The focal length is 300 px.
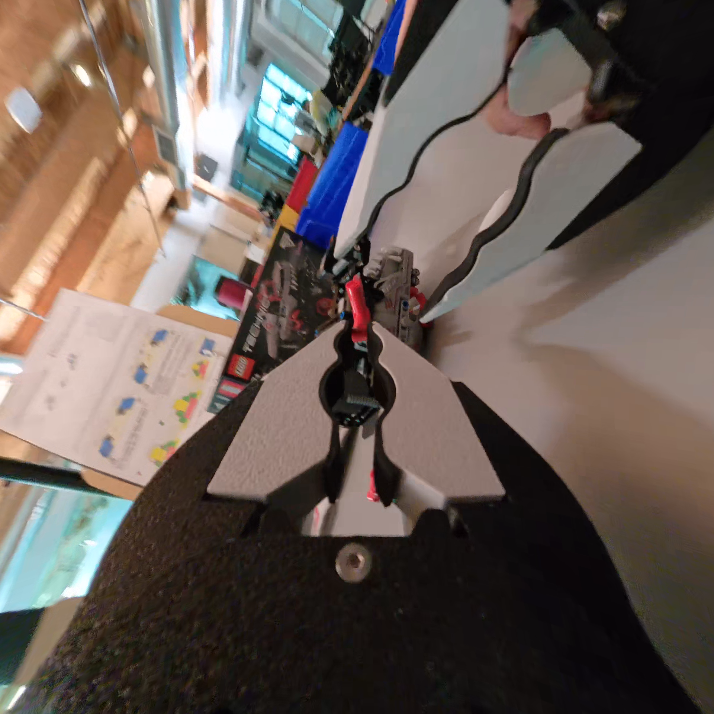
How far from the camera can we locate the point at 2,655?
1.238 m

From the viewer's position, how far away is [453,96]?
0.103 meters

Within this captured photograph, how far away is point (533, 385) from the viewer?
15.4 cm

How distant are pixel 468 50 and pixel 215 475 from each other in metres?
0.145

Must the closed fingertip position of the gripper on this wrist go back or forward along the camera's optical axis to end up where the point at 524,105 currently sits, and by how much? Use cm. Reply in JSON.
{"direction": "back", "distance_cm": 2.8}

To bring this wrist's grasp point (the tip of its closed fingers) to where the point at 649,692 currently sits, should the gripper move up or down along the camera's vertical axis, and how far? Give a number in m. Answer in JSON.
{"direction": "down", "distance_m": 0.060}

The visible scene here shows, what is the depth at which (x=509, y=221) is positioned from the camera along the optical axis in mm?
122

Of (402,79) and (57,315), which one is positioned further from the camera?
(57,315)

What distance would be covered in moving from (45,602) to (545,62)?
759.8 cm

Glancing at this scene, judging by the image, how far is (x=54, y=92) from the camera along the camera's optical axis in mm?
3266

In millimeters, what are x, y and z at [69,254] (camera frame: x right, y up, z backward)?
(-4263, 1526, -4446)

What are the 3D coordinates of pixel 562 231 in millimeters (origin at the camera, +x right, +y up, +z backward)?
(82, 50, -120)

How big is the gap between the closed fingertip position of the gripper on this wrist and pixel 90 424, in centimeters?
61.5

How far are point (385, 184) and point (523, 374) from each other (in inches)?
4.67

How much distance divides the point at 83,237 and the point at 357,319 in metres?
6.287

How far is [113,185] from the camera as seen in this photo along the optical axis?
473.1 centimetres

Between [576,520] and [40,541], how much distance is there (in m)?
7.287

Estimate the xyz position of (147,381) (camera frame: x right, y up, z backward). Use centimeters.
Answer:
(-37.8, -4.4, -54.1)

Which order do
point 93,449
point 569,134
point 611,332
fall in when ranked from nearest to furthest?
point 569,134 → point 611,332 → point 93,449

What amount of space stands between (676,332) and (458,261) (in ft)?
0.539

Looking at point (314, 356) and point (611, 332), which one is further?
point (611, 332)

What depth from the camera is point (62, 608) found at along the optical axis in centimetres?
136.3

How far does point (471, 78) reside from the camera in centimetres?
10.0

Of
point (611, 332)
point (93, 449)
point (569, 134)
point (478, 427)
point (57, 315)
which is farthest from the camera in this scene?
point (57, 315)

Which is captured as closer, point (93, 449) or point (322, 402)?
point (322, 402)

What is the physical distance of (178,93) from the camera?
3.960 m

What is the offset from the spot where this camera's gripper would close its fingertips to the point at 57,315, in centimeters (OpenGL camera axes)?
(-59.8, 6.8, -44.6)
